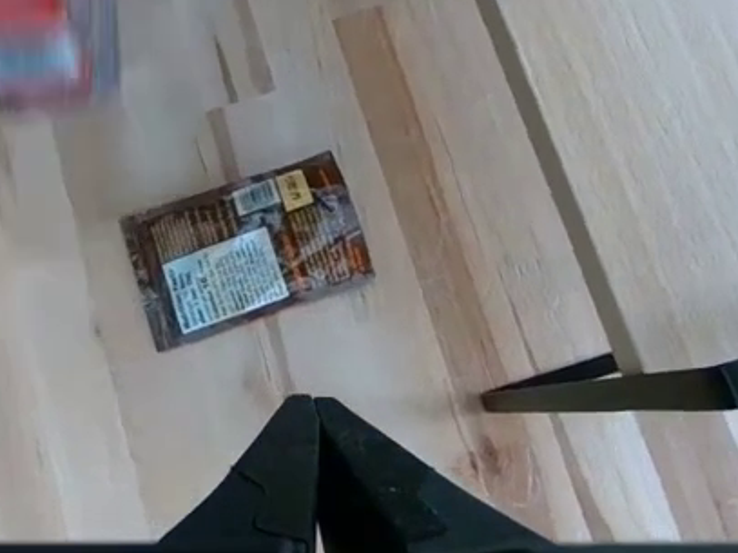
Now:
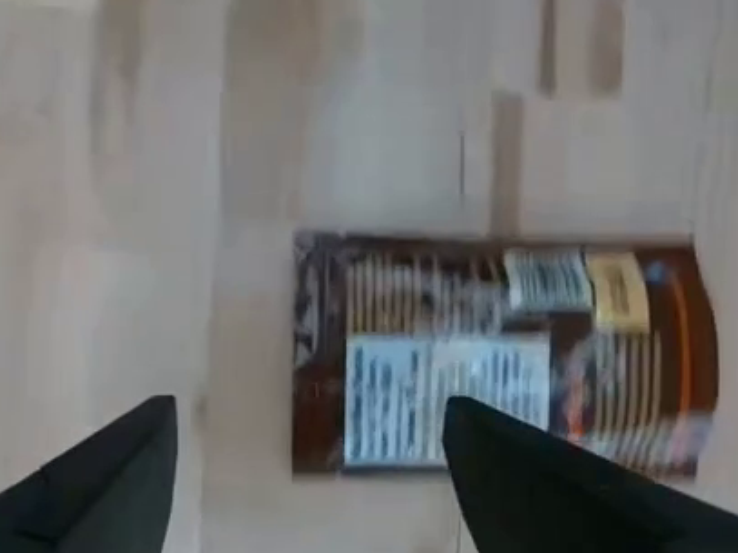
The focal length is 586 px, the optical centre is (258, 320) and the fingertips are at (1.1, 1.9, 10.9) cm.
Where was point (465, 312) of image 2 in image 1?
[218, 229]
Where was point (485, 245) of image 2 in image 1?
[220, 191]
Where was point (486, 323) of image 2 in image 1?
[230, 230]
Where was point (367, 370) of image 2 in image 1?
[178, 278]
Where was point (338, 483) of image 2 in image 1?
[184, 345]
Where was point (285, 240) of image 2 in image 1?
[116, 227]
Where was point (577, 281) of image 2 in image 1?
[271, 192]
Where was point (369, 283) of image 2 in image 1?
[164, 233]
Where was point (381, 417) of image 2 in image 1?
[193, 300]
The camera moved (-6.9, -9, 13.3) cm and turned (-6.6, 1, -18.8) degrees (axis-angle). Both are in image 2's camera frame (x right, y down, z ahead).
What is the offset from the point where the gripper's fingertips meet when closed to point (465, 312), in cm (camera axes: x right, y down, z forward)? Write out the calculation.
Match in image 1: (218, 229)
Lens distortion: small
Corrected for the turn = (218, 229) rotated by (6.6, -1, 18.8) degrees = (250, 149)
Shift in x = 250 - 465 = -215 px
Pixels from centre = 250 - 258 = -8 px
Depth = (focal length · move right - pixels from centre · move ahead) / shift = (586 · (-6.9) - (-8) · 13.3) / (-215) = (-4043.4 - (-106.4)) / (-215) = -3937 / (-215) = 18.3 cm
Right of the camera = (x - centre x) · depth / focal length = (465 - 258) · 18.3 / 586 = 6.5 cm
Down from the camera = (y - centre y) · depth / focal length = (312 - 320) · 18.3 / 586 = -0.2 cm
Offset = (right, down, depth) - fingertips = (6.5, -0.2, 18.3) - (1.1, 1.9, 10.9) = (5.4, -2.1, 7.4) cm
Between the fingers? no
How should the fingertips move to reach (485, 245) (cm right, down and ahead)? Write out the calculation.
Match in image 1: (220, 191)
Lens distortion: small
Corrected for the turn = (220, 191) rotated by (6.6, -1, 18.8) degrees = (265, 112)
Shift in x = 265 - 485 = -220 px
Pixels from centre = 265 - 258 = 7 px
Depth = (focal length · move right - pixels from centre · move ahead) / shift = (586 · (-6.9) - 7 · 13.3) / (-220) = (-4043.4 - 93.1) / (-220) = -4136.5 / (-220) = 18.8 cm
Right of the camera = (x - centre x) · depth / focal length = (485 - 258) · 18.8 / 586 = 7.3 cm
Down from the camera = (y - centre y) · depth / focal length = (245 - 320) · 18.8 / 586 = -2.4 cm
Offset = (right, down, depth) - fingertips = (7.3, -2.4, 18.8) - (1.1, 1.9, 10.9) = (6.2, -4.3, 7.9) cm
Between the fingers? no
